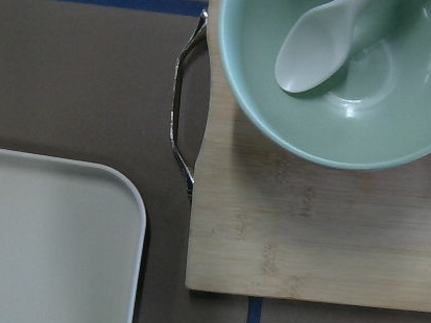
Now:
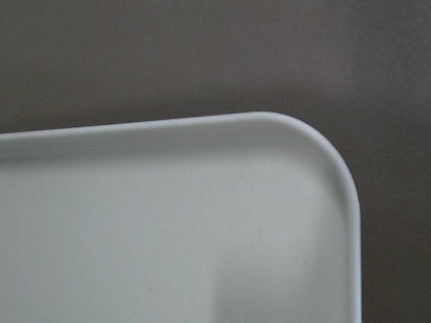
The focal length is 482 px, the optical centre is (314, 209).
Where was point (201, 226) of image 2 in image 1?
out of view
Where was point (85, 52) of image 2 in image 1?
out of view
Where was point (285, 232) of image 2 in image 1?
out of view
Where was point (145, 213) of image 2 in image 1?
out of view
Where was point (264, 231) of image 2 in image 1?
out of view
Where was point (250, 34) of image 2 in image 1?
out of view
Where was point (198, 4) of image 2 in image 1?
out of view
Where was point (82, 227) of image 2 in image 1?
out of view
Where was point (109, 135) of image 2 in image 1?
out of view
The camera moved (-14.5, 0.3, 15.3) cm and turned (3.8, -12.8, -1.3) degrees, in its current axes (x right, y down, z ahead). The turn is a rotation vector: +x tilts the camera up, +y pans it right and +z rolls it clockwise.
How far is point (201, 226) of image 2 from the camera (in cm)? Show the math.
Same point in image 1: out of view, so can't triangulate
Depth ≈ 18.3 cm
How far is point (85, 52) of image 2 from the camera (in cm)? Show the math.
Same point in image 1: out of view, so can't triangulate
Depth ≈ 22.2 cm
